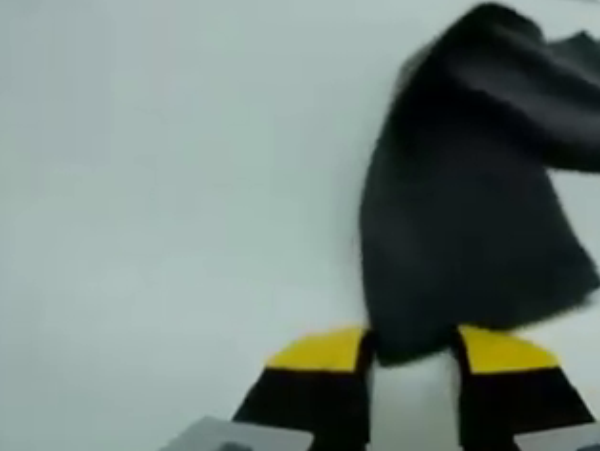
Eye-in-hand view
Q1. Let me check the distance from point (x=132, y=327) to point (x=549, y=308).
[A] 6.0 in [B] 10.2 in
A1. A

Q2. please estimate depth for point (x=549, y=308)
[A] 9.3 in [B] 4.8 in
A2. B

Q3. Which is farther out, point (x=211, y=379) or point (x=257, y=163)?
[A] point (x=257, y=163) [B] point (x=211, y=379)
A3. A

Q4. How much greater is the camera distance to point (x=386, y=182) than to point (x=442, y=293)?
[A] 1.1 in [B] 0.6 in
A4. A

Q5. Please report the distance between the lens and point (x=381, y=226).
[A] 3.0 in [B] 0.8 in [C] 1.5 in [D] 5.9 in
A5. D

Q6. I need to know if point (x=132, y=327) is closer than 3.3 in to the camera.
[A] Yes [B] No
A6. B

